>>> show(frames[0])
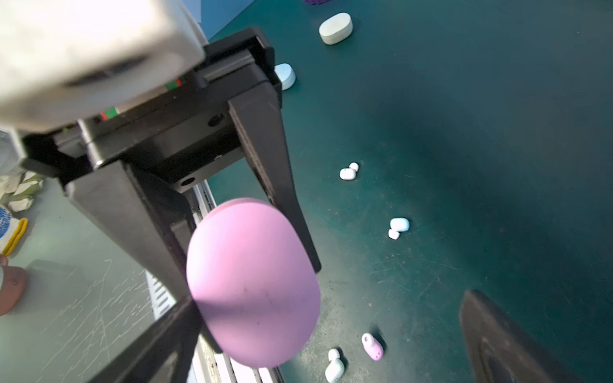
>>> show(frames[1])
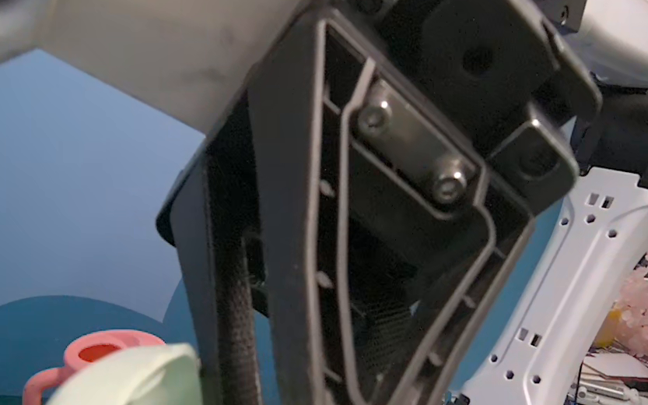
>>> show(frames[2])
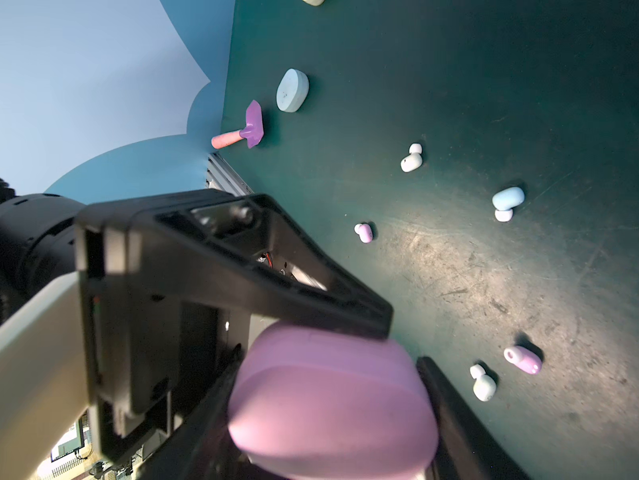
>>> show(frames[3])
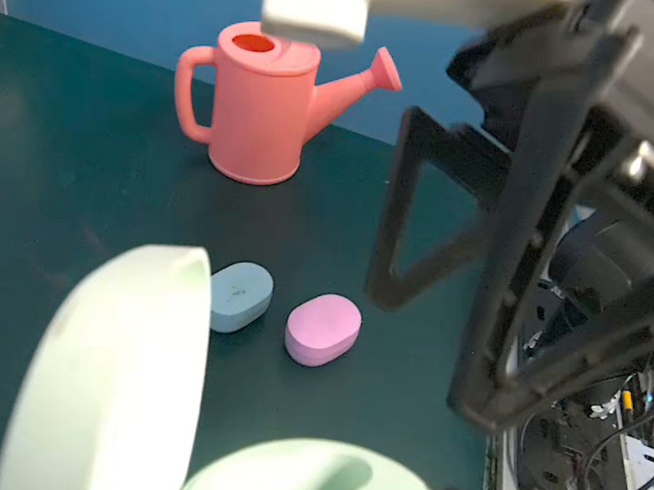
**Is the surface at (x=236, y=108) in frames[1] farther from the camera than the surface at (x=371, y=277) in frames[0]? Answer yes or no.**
no

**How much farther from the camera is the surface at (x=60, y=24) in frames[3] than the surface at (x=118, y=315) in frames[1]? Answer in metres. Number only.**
0.098

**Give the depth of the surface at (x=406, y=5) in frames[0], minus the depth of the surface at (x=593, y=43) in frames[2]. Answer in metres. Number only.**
0.252

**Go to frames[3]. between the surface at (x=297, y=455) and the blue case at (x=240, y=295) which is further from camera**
blue case at (x=240, y=295)

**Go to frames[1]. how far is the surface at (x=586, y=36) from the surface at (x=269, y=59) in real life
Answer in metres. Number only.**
0.260

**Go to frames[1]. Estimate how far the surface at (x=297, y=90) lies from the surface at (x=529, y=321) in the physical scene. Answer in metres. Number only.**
0.340

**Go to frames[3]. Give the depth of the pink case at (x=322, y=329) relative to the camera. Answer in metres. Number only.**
0.405

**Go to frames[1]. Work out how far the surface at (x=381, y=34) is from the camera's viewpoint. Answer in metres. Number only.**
0.112

